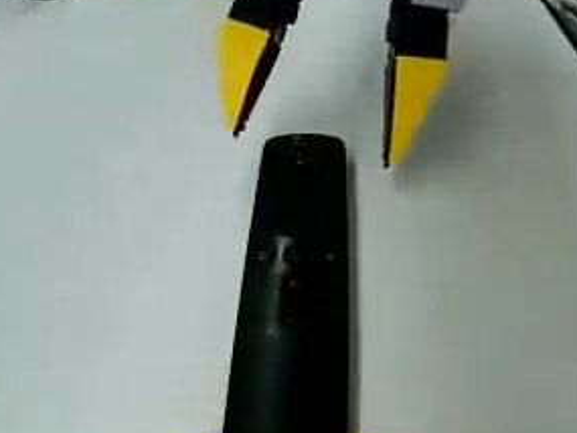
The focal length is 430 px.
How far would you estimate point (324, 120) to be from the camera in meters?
0.221

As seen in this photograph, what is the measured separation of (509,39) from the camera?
28.2 cm

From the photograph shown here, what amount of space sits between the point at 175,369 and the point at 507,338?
0.124 metres

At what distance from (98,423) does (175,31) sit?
0.279 m

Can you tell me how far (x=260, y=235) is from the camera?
0.497 ft

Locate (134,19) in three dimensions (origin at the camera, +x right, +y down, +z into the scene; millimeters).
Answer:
(-134, -172, 328)

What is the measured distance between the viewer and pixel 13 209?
19.4 centimetres

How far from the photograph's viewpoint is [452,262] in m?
0.165

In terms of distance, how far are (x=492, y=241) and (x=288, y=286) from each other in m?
0.095

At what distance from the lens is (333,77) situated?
0.247 meters

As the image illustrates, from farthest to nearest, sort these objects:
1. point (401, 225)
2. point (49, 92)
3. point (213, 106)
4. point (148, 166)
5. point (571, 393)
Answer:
point (49, 92) > point (213, 106) > point (148, 166) > point (401, 225) > point (571, 393)

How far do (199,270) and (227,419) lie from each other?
6.7cm

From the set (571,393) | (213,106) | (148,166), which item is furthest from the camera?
(213,106)

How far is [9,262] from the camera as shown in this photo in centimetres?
17.4

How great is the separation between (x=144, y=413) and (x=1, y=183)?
16.6 cm

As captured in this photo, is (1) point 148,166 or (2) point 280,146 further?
(1) point 148,166

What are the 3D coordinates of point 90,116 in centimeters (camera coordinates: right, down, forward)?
(-12.2, -6.2, 23.9)

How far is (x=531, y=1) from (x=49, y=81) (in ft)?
1.457

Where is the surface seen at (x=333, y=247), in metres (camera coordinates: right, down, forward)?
(0.016, 0.011, 0.150)

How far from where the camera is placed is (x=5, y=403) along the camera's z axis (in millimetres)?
131

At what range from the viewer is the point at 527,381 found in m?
0.131
